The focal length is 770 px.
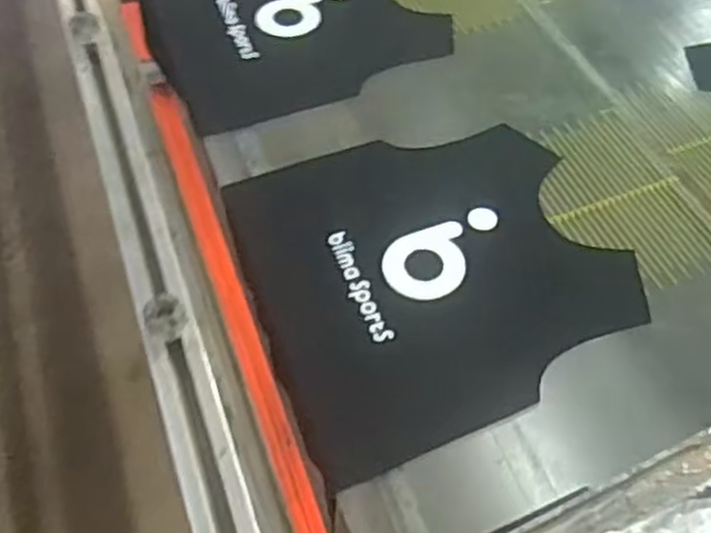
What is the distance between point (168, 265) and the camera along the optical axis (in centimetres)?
84.0

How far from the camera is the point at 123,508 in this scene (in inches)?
59.09

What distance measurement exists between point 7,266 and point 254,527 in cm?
136.9

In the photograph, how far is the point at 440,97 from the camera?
3.530ft

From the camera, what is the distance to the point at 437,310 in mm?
828

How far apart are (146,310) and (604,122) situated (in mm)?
620

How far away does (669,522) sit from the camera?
0.63 meters

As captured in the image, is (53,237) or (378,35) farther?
(53,237)

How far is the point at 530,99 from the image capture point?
3.547ft

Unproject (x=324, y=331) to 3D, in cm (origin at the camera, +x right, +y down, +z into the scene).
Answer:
(-3.2, 7.1, 87.3)

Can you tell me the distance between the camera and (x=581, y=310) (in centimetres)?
81.2

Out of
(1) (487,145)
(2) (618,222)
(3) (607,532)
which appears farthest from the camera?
(1) (487,145)

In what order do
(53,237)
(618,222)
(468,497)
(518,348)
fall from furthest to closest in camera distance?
(53,237) > (618,222) > (518,348) > (468,497)

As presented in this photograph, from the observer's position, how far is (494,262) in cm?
85.4

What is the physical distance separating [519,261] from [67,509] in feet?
3.55

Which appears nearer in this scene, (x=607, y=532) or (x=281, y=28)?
(x=607, y=532)

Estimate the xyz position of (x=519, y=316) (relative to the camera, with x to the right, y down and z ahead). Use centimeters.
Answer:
(17.7, 5.4, 81.4)

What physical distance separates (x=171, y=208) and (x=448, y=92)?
425 millimetres

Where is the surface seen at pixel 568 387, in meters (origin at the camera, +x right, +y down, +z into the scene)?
(0.273, 0.155, 0.971)

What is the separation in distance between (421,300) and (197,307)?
235 millimetres

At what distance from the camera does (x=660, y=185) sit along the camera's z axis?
3.055 feet

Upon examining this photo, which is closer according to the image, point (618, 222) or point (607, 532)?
point (607, 532)

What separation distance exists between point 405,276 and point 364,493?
0.24 metres
